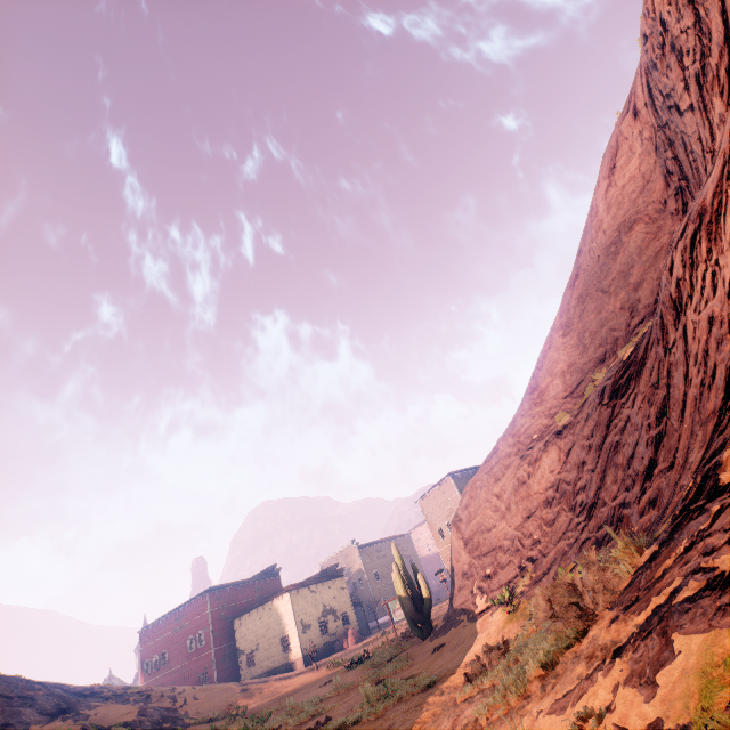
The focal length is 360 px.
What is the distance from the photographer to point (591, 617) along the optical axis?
12.8ft

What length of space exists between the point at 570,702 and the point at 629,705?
88cm

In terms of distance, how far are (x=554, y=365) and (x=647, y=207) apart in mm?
6981

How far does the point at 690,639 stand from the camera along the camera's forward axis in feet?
7.13

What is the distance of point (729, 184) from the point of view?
427 cm

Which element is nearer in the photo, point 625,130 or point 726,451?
point 726,451

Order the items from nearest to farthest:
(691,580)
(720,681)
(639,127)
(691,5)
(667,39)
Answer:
(720,681) → (691,580) → (691,5) → (667,39) → (639,127)

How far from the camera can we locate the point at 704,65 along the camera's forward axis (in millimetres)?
6777

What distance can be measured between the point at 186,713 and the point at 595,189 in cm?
3772

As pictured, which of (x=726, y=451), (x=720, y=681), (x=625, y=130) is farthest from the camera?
(x=625, y=130)

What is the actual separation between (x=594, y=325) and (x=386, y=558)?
59812mm

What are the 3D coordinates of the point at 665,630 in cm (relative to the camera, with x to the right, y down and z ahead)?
(204, 180, 248)

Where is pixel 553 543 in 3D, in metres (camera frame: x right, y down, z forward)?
(5.53, 5.23, 10.69)

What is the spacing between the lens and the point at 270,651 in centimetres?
4012

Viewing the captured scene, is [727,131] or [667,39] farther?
[667,39]

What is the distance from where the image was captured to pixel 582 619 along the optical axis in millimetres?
3902

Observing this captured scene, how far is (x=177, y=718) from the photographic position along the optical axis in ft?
73.5

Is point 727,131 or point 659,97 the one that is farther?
point 659,97

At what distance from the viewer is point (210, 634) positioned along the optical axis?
4312 centimetres

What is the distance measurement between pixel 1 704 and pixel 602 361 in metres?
35.1

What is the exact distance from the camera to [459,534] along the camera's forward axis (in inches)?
719

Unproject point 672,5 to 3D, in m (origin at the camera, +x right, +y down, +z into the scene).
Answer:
(6.28, -7.36, 7.46)

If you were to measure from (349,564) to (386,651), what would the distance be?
48142 millimetres
